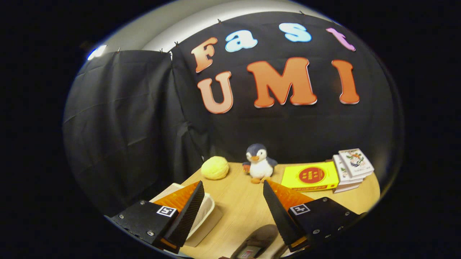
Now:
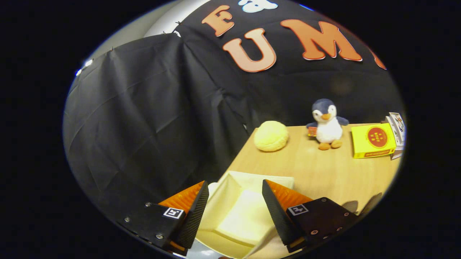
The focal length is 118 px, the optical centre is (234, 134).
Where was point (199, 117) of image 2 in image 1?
[164, 142]
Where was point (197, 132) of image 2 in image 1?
[160, 154]
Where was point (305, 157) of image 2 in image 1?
[237, 186]
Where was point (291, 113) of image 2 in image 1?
[239, 151]
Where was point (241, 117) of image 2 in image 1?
[200, 149]
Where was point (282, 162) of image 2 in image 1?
[218, 188]
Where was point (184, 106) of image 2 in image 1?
[155, 129]
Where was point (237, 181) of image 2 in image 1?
hidden
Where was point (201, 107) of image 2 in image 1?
[167, 134]
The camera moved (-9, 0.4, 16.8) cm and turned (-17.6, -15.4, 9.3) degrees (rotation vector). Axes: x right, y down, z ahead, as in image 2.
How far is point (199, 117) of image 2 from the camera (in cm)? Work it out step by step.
Same point in image 1: (164, 142)
Lens distortion: too large to triangulate
Estimated depth ≈ 89.2 cm
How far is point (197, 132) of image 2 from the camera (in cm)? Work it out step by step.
Same point in image 1: (160, 154)
Lens distortion: too large to triangulate
Estimated depth ≈ 85.4 cm
